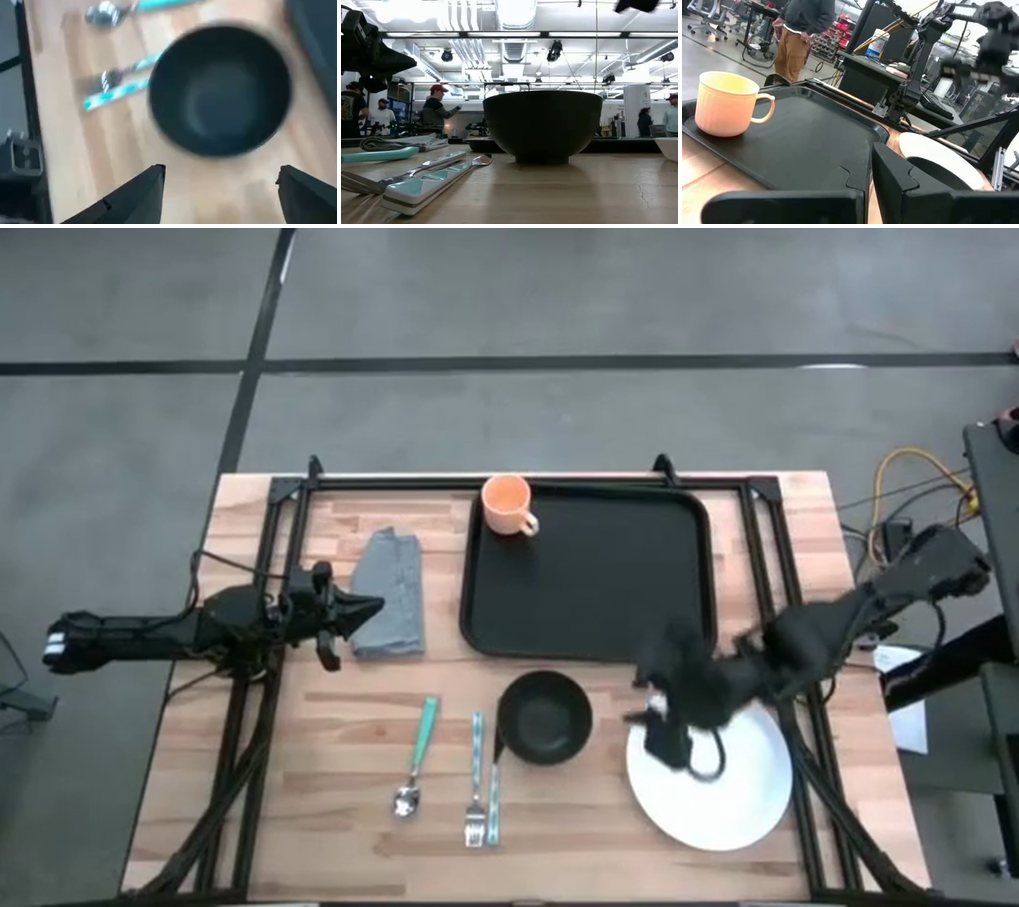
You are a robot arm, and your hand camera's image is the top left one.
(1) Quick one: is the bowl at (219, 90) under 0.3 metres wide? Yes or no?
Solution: Yes.
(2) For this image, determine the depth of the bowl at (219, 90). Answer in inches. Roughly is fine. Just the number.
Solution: 13
